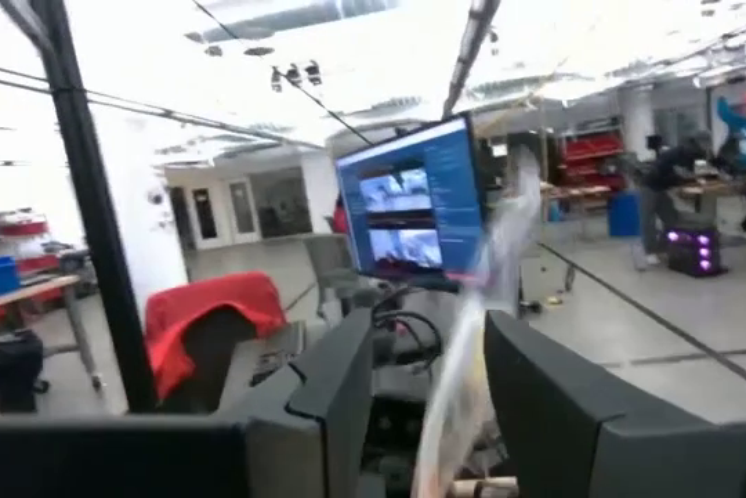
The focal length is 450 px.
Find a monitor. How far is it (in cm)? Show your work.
Location: (410, 191)
Edges: (401, 136), (428, 277)
Span in the image = √((428 − 401)² + (277 − 136)²) = 144 px
Physical span ≈ 37.9 cm
Distance from the camera = focal length × physical span ÷ span in the image = 450 × 37.9 ÷ 144 = 118.4 cm
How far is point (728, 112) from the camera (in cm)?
438.3
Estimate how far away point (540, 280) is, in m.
4.67
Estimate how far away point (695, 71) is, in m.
4.98
